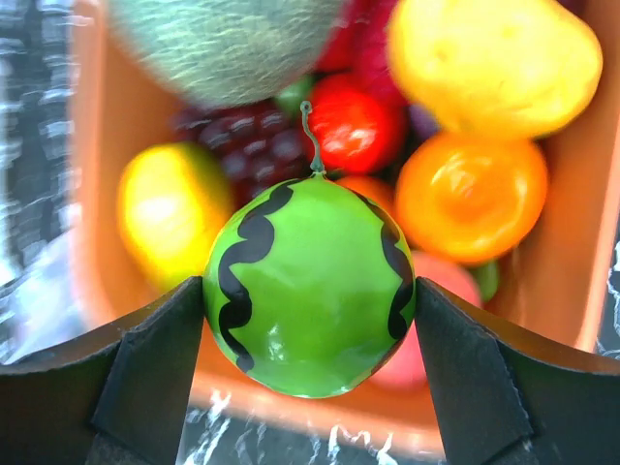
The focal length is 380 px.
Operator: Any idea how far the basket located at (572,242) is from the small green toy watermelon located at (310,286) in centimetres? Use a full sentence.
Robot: distance from the basket located at (572,242) to the small green toy watermelon located at (310,286) is roughly 14.7cm
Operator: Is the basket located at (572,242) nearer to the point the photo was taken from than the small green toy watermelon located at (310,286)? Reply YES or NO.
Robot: NO
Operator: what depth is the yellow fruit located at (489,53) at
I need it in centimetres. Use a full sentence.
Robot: Judging by eye, the yellow fruit located at (489,53) is 15.2cm from the camera.
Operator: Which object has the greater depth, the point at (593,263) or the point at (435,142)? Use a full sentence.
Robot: Between the point at (593,263) and the point at (435,142), the more distant from the lens is the point at (435,142).
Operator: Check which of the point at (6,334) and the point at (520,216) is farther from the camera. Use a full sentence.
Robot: Between the point at (6,334) and the point at (520,216), the more distant from the lens is the point at (6,334).
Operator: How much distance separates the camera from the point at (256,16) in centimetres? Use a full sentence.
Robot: The point at (256,16) lies at roughly 16.4cm from the camera.
